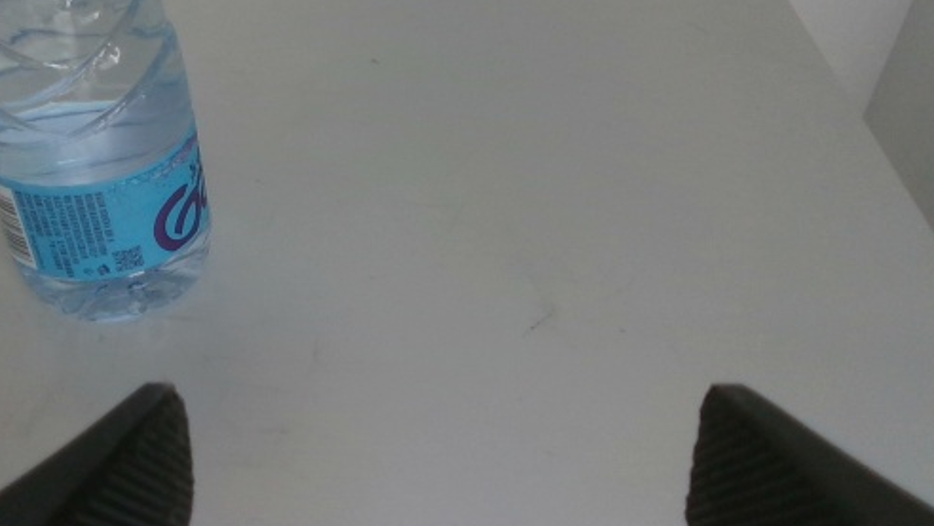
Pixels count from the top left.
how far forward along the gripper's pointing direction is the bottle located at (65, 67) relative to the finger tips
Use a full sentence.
Counting only the direction the gripper points, the bottle located at (65, 67) is ahead of the jaw tips by 123 mm.
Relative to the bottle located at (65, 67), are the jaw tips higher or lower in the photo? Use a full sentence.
In the photo, the jaw tips appear lower than the bottle located at (65, 67).
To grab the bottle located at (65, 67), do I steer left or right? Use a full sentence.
The bottle located at (65, 67) is positioned to the gripper's left.
